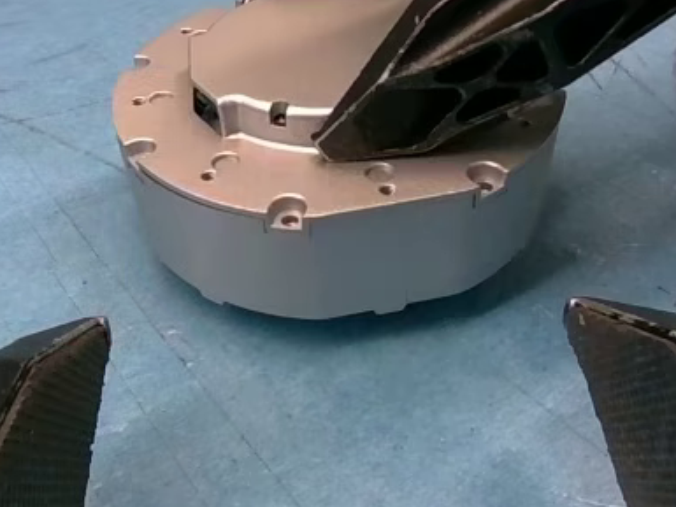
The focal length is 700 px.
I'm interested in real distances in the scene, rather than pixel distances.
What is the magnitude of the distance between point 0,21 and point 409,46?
22.2cm

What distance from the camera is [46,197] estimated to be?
175 millimetres

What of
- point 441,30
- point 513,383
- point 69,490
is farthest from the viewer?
point 513,383

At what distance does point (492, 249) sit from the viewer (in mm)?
134

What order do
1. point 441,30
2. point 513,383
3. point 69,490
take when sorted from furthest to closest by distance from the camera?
point 513,383
point 441,30
point 69,490

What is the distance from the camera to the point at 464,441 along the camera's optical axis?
125 millimetres

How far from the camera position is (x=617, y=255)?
16.4cm

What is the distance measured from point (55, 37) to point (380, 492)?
21.4cm

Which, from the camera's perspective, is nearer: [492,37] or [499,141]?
[492,37]

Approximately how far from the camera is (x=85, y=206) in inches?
6.77

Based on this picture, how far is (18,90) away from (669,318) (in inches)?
8.14

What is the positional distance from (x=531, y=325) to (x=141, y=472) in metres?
0.082

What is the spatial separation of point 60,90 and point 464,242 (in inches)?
6.14

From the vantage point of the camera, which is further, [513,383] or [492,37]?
[513,383]

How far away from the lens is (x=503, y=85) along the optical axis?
11.0 centimetres

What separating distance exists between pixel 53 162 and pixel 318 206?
0.106 m

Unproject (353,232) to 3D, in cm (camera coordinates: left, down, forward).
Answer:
(-0.3, -0.4, 11.8)

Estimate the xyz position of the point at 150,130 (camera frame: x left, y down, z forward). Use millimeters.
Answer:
(37, -24, 133)

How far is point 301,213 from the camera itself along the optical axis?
0.118 m

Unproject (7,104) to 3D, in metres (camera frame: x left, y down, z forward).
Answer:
(0.107, -0.048, 0.212)

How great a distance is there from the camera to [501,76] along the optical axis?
0.110 meters

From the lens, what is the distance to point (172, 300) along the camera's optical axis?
0.147 m

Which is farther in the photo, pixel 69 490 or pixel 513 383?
pixel 513 383
